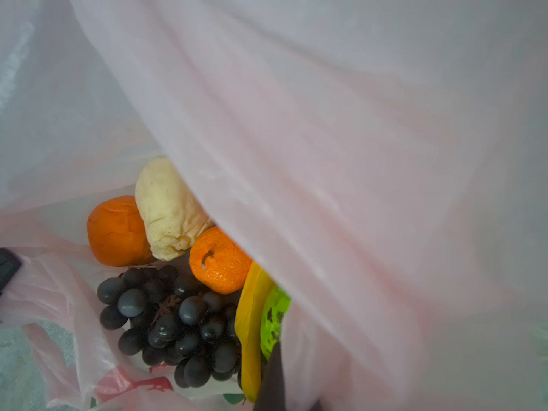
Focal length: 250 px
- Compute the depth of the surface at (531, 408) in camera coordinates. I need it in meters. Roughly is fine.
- 0.14 meters
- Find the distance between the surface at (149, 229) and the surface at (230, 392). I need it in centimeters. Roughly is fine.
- 14 centimeters
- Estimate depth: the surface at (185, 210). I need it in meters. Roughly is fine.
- 0.21 meters
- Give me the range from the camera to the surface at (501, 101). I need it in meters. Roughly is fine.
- 0.17 meters
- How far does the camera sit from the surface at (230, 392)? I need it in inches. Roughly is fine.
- 7 inches
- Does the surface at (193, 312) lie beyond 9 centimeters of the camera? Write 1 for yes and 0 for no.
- 1
